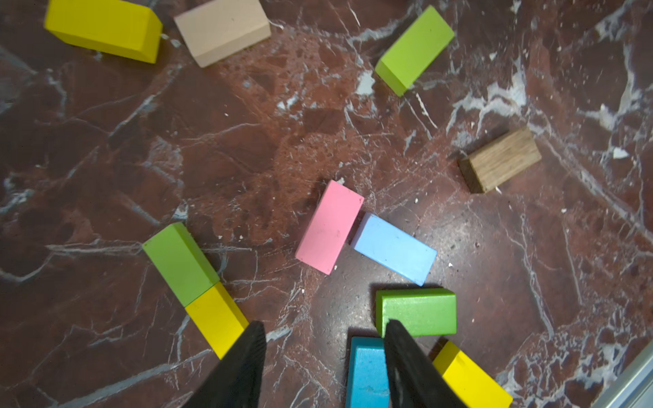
For this image, determine the depth of the spot at pixel (596, 134). (Unit: inches)
=> about 8.3 inches
What distance is the spot at pixel (394, 207) from the camera at in inches?
=> about 7.5 inches
From the camera's viewpoint, is the spot at pixel (122, 148) closer in than the spot at pixel (579, 267)?
=> yep
the depth at the spot at pixel (292, 49) in inches?
=> about 7.2 inches
Tell me the distance between the spot at pixel (596, 134) and the spot at pixel (272, 236). (Unit: inches)
=> about 12.1 inches
Where along the depth axis is the spot at pixel (171, 215), counting from the camera in inches?
=> about 6.7 inches
Distance between the spot at pixel (394, 207) and the spot at pixel (122, 148) please
(Unit: inches)
=> about 8.3 inches
distance camera the spot at pixel (272, 236)
(Unit: inches)
=> about 7.0 inches
